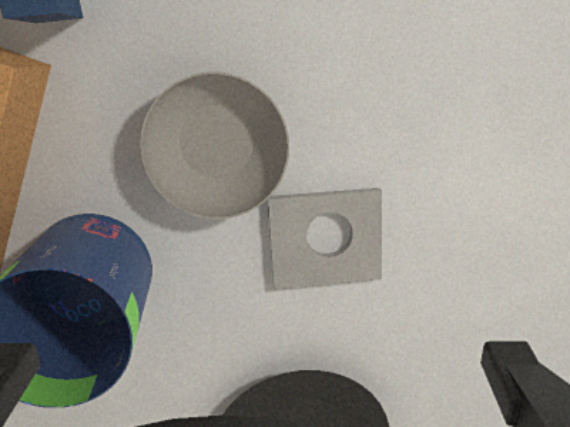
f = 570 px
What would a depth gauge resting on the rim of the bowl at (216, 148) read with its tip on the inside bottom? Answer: 2.9 cm
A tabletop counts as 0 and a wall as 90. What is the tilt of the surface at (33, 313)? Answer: 90°
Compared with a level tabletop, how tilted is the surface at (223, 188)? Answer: 31°
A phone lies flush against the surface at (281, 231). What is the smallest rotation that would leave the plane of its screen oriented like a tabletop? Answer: 0°
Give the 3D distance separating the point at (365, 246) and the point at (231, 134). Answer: 13.8 cm
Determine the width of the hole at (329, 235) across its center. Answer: 3.7 cm
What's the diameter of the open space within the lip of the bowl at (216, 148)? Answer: 9.9 cm
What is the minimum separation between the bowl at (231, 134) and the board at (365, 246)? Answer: 1.2 cm
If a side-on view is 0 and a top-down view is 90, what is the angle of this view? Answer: 73°
